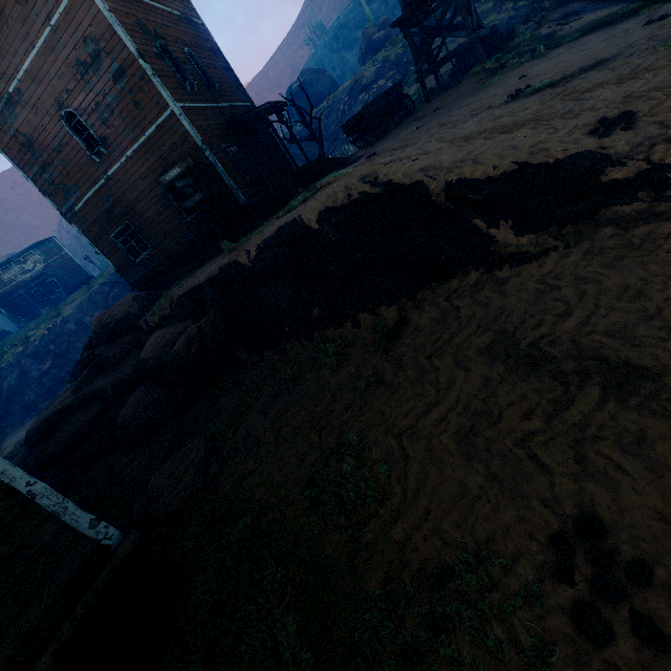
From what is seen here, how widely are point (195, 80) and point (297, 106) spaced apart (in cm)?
638

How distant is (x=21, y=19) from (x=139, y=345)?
38.8 feet

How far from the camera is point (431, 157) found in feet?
25.1

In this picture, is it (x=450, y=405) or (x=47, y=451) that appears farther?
(x=47, y=451)

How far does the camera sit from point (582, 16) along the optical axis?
537 inches

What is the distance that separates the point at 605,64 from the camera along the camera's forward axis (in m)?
8.27

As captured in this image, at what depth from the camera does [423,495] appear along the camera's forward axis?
3371 mm

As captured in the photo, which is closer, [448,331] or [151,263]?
[448,331]

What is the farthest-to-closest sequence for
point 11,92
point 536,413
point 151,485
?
point 11,92 → point 151,485 → point 536,413

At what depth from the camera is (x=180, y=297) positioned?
10.9 metres

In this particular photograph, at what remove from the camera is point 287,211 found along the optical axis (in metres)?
10.9

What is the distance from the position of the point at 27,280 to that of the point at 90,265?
1155 inches

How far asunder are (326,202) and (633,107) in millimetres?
5953

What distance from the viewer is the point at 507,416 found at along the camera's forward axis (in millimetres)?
3510

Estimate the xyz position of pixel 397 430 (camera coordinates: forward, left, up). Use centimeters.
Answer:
(422, -78, -119)

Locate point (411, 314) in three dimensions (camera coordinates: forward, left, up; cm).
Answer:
(620, -140, 40)

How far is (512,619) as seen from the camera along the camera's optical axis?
90.7 inches

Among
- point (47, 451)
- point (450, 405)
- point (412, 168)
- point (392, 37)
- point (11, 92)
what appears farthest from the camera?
point (392, 37)

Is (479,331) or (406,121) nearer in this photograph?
(479,331)

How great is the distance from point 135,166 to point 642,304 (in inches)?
653

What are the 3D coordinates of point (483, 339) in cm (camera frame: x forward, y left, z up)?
(464, -205, -5)

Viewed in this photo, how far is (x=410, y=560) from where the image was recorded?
9.72 ft

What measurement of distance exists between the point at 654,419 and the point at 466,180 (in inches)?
201
